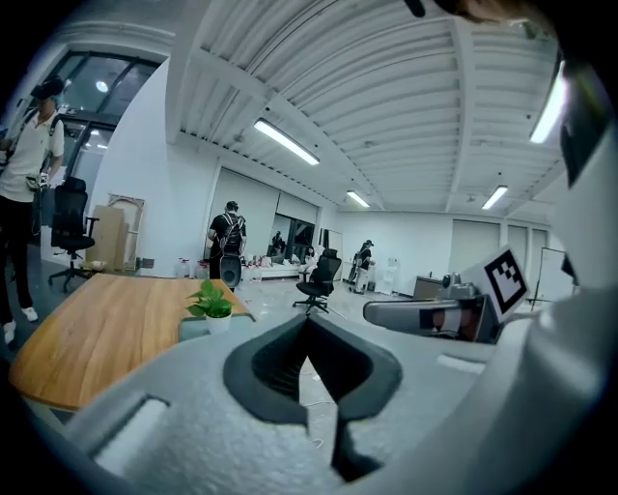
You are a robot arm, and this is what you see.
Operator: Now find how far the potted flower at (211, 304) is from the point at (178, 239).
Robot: 2.84 m
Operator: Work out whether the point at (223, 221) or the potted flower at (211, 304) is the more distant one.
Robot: the point at (223, 221)
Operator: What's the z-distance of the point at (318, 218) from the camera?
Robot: 5.34 m
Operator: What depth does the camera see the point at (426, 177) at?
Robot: 2.35 m
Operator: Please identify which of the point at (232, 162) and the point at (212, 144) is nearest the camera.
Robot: the point at (212, 144)
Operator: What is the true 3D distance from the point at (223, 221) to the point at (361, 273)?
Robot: 3.68 m
